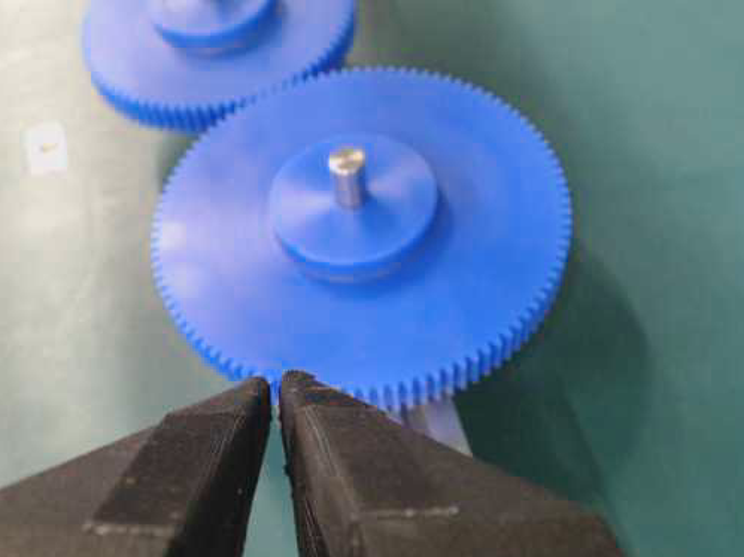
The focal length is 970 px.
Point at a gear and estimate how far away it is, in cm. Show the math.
Location: (392, 283)
Endpoints: (162, 193), (562, 270)
Span in the image = sqrt((562 - 162)^2 + (270 - 193)^2) = 407 px
Physical span ≈ 14.9 cm
Depth = focal length * physical span / span in the image = 970 * 14.9 / 407 = 35.5 cm
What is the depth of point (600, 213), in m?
0.396
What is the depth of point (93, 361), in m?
0.400
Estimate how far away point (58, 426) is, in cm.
38.7
